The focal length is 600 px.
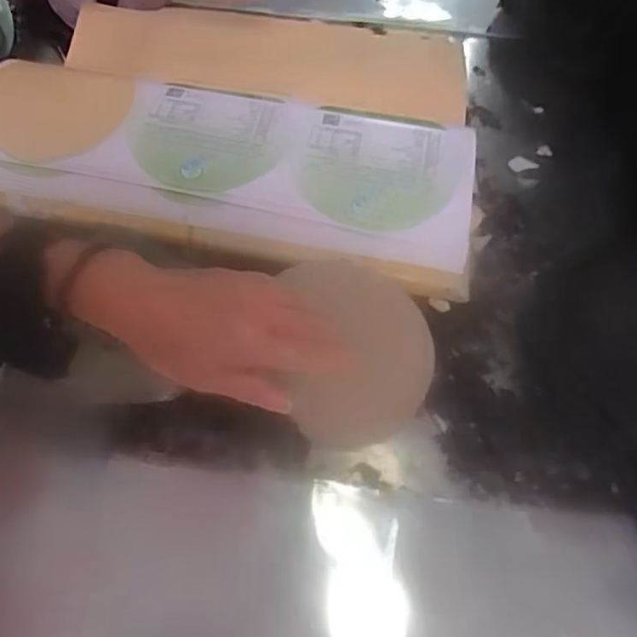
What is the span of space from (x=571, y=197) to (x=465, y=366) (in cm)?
21.9

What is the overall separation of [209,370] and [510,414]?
260mm

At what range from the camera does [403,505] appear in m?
0.465

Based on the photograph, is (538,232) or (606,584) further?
(538,232)

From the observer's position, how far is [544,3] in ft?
2.332

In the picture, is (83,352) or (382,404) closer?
(83,352)

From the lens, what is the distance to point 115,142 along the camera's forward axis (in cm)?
52.8

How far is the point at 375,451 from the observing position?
47.7 cm

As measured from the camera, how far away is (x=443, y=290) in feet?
1.759

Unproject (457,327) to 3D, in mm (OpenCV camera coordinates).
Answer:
(115, 5, 534)

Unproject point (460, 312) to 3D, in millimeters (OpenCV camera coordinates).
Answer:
(118, -8, 536)

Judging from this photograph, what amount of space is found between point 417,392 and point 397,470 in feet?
0.214

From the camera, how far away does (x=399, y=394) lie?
19.72 inches

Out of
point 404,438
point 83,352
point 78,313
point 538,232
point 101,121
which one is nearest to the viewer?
point 78,313

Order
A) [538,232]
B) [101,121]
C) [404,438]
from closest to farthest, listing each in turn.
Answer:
[404,438] → [101,121] → [538,232]

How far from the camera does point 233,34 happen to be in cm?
75.6

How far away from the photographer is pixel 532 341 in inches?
21.03

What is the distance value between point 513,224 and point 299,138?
22.5 centimetres

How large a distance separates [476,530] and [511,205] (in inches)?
12.43

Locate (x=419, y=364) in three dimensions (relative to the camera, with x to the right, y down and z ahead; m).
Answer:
(0.080, 0.035, 0.518)

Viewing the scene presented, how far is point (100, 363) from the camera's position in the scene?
0.434 metres

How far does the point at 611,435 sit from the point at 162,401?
1.095ft

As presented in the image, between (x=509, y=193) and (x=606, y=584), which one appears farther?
(x=509, y=193)
